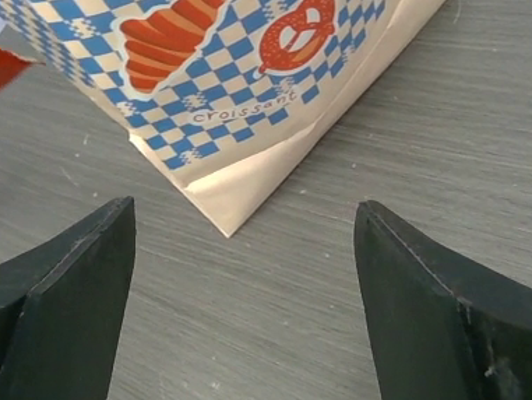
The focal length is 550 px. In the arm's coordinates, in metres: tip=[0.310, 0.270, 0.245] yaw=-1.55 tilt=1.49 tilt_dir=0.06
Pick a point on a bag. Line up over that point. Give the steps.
Bag: pixel (231, 14)
Where the gripper would land: (397, 379)
Offset right in the image ≈ -0.024 m
Offset up in the image ≈ 0.128 m
Image right, in the arm's axes = (cos(yaw), sin(yaw)) = (cos(-1.55), sin(-1.55)) = (0.021, -1.000)
Image up, in the arm's axes = (-sin(yaw), cos(yaw)) = (1.000, 0.021)
Move = offset right × image right + offset up × image up = -0.024 × (0.021, -1.000) + 0.128 × (1.000, 0.021) = (0.127, 0.027) m
New position = tip + move = (0.310, 0.270) + (0.127, 0.027) = (0.437, 0.297) m
Length of the move = √(0.127² + 0.027²) = 0.130 m
Already lined up (within 0.02 m)? 0.130 ≥ 0.02, so no
